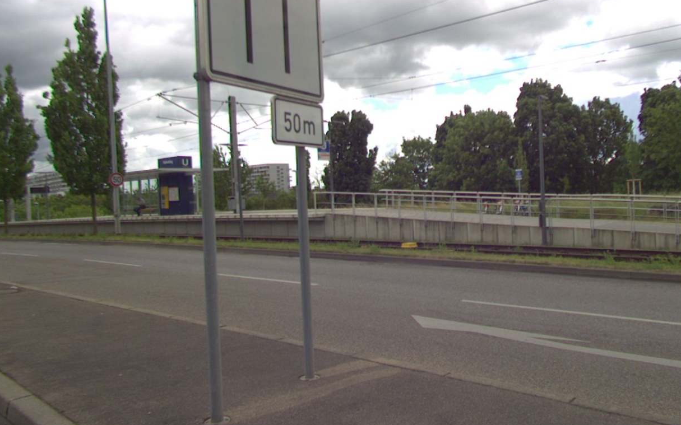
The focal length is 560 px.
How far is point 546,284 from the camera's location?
30.3 ft

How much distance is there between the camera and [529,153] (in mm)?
41792

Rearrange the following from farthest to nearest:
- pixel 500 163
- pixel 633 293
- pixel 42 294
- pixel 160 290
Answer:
pixel 500 163, pixel 160 290, pixel 42 294, pixel 633 293

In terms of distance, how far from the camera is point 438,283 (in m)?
9.75

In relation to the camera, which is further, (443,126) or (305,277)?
(443,126)

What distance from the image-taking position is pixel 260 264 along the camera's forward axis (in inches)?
566

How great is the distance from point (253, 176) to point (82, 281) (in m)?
44.7

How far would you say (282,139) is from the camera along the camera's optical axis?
4.02m

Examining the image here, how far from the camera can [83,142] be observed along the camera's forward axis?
1046 inches

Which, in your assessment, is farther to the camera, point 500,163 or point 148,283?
point 500,163

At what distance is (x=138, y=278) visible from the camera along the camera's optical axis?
40.6 feet

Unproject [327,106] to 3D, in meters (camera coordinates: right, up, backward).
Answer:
(-0.09, 0.82, -4.43)

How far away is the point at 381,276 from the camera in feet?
35.7

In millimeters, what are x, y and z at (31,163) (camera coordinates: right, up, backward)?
(-18039, 2829, -35153)

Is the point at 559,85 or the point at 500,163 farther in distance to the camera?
the point at 559,85

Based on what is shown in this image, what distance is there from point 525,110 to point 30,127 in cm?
3349

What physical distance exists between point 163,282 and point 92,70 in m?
19.2

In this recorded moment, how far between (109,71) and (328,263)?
16390 mm

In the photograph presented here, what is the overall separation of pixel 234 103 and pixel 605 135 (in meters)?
32.8

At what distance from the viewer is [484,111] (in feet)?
158

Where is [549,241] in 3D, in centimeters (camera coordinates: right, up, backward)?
(669, -90, -1735)

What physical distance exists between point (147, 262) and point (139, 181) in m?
26.0

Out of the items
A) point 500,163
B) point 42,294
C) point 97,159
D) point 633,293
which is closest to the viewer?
point 633,293
